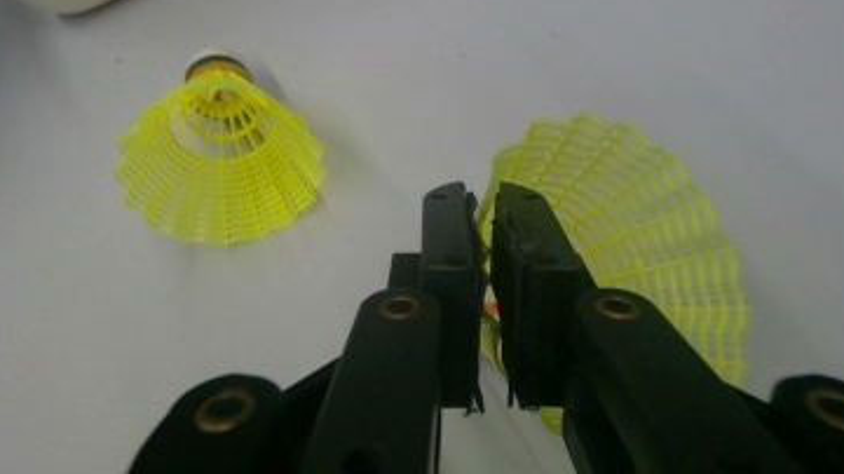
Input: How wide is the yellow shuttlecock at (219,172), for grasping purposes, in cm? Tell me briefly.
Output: To grasp the yellow shuttlecock at (219,172), the gripper must open about 5.9 centimeters.
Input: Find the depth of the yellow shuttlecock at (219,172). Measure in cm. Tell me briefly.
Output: Relative to the camera, the yellow shuttlecock at (219,172) sits at a depth of 19.4 centimeters.
